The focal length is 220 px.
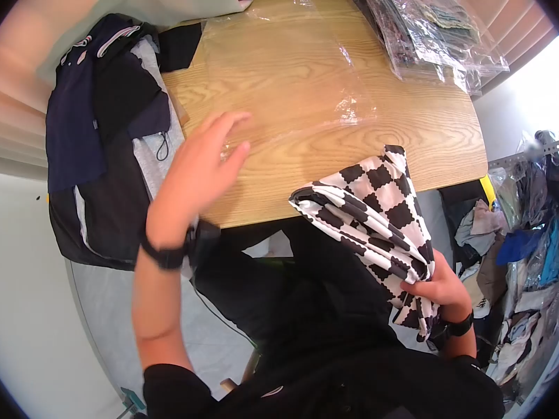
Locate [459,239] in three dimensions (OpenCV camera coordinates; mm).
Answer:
(955, 170, 829)

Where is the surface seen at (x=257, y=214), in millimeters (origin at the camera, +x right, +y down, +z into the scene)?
(-37, 9, 349)

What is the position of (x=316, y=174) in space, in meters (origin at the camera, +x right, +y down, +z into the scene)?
(0.062, -0.058, 0.348)

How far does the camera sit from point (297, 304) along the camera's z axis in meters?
0.455

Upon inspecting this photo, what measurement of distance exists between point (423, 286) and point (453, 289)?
2.29 inches

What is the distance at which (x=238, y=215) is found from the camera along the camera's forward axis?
1.146 ft

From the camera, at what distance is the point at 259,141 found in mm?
354

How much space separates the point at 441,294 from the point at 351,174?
9.09 inches

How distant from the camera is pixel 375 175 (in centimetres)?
29.5

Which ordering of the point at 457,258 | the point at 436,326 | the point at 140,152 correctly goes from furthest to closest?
the point at 457,258 > the point at 140,152 > the point at 436,326

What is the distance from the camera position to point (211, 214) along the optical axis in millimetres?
351

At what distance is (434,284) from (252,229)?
16.19 inches

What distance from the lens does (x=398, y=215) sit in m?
0.268

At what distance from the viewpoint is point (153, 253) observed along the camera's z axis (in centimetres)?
20.4

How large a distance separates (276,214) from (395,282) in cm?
21.8

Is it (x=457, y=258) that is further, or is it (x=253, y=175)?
(x=457, y=258)

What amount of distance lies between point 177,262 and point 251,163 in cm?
20.4

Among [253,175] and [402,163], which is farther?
[253,175]

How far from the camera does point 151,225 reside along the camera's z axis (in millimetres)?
200

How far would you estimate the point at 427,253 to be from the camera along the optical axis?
24.1 cm

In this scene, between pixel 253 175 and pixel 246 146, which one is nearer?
pixel 246 146

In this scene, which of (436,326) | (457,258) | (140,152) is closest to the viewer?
(436,326)

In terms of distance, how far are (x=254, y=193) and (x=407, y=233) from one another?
0.244 metres
